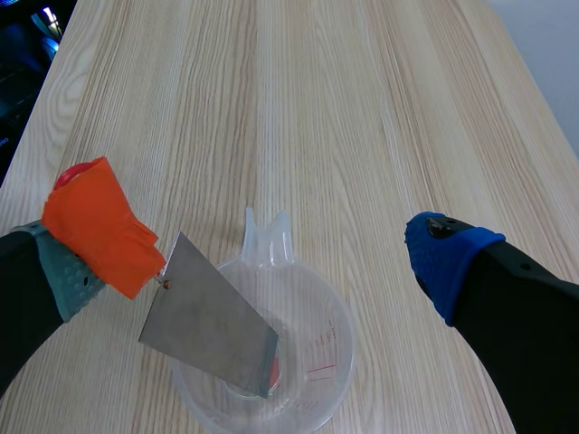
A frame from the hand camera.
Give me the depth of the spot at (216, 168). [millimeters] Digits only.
318
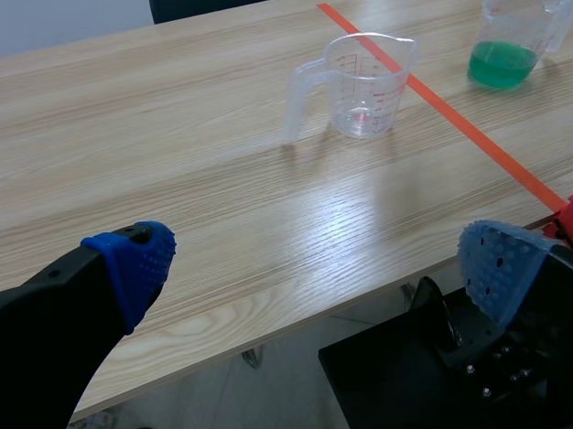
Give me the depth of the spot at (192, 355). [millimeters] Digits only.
269
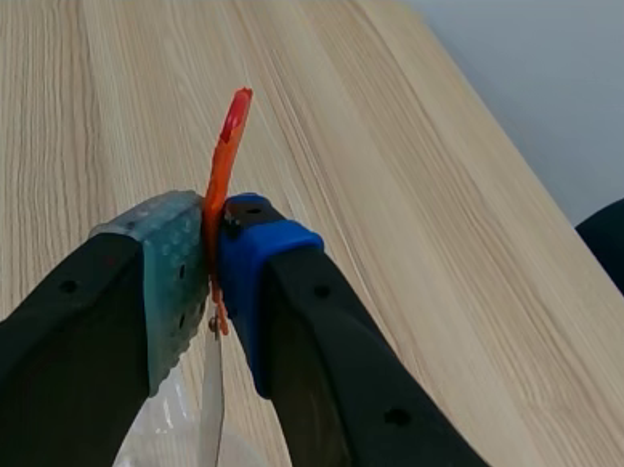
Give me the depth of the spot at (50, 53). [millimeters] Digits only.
567
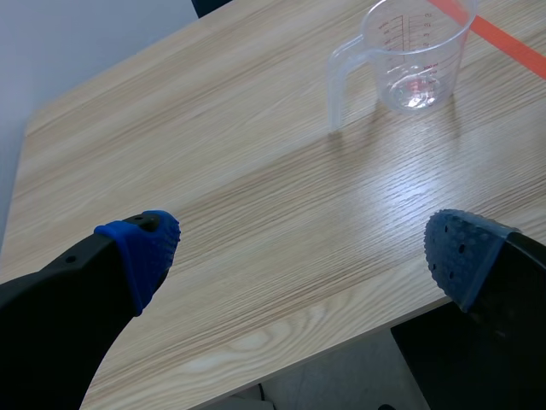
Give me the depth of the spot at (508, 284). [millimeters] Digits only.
78
